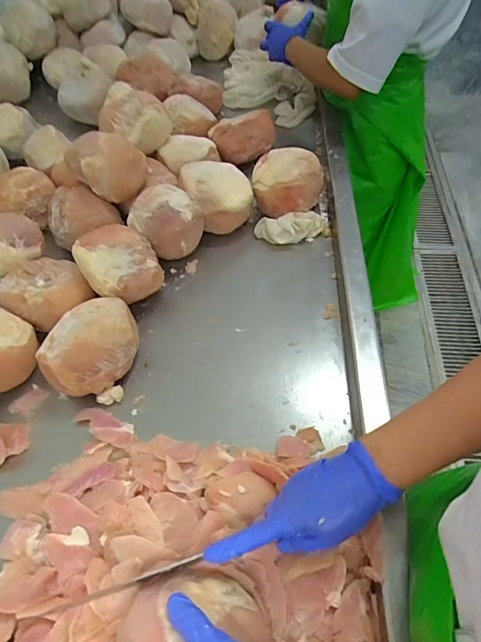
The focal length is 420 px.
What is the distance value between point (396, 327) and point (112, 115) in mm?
1224

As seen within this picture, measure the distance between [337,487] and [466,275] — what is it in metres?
1.676

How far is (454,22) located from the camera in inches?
27.52

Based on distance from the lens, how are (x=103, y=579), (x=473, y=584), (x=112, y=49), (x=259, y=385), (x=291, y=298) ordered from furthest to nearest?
(x=112, y=49)
(x=291, y=298)
(x=259, y=385)
(x=103, y=579)
(x=473, y=584)

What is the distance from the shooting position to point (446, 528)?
0.983ft

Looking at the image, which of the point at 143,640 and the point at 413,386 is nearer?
the point at 143,640

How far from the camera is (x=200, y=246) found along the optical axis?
2.630 ft

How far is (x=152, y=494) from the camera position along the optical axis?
48.9 centimetres

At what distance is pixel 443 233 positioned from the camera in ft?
6.412

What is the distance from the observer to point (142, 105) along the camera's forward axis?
2.687 ft

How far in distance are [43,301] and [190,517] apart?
15.36 inches

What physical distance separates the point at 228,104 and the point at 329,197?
0.571m

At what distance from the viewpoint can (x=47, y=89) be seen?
1.233 meters

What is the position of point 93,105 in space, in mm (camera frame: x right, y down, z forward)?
(-376, -550, 1068)

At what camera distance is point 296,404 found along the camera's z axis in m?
0.581

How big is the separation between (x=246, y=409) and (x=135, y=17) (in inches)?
52.08

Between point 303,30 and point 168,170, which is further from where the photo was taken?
point 303,30

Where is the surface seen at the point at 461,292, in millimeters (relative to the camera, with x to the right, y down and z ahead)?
(913, -117, 1730)

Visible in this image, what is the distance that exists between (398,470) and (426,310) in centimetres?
140.2

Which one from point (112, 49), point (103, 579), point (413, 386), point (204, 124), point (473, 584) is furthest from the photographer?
point (413, 386)

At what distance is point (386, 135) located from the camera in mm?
1009

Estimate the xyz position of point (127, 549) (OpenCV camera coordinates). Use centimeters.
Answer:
(-11.9, 23.9, 43.8)

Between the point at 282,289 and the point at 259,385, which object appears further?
the point at 282,289
